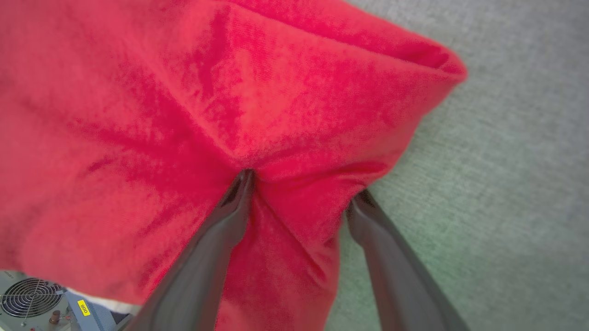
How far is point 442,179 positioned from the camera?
80mm

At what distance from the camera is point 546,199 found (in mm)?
73

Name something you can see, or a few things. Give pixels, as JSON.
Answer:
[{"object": "fan grille", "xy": [28, 299]}]

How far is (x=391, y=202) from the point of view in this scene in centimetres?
8.9

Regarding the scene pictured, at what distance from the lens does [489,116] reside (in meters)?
0.072

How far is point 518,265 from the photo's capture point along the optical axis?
79 millimetres

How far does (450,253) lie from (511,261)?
0.022 meters

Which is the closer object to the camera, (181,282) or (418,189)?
(181,282)

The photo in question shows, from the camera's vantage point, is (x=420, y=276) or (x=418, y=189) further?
(x=418, y=189)

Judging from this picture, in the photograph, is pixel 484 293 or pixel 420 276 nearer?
pixel 420 276

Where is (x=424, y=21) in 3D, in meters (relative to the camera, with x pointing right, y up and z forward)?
(0.044, 0.047, 0.073)

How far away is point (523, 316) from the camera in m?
0.083

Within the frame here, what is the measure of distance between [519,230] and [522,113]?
41 mm

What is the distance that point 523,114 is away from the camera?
0.070 m

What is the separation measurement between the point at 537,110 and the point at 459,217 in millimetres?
43

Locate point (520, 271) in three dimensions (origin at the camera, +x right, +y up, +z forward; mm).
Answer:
(85, -41, 80)

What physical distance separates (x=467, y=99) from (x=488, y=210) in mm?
40

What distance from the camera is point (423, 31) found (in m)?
0.074
